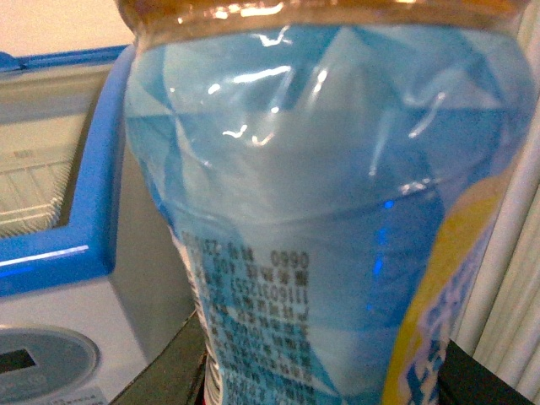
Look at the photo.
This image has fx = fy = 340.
1. Is the surface at (486, 291) located more distant from the camera compared to the surface at (158, 374)?
Yep.
2. Is the surface at (214, 392) located more distant from the camera compared to the surface at (505, 303)?
Nope.
3. Is the surface at (509, 251) located more distant from the camera compared to the surface at (444, 375)?
Yep.
4. The surface at (486, 291) from the surface at (214, 392), distance? Roughly is fine.
49 cm.
5. camera to the surface at (522, 389) distance pls
Roughly is fine.
42 cm.
6. Let me check the distance from the surface at (522, 389) to the surface at (444, 375). Roughly is fine.
49 cm.
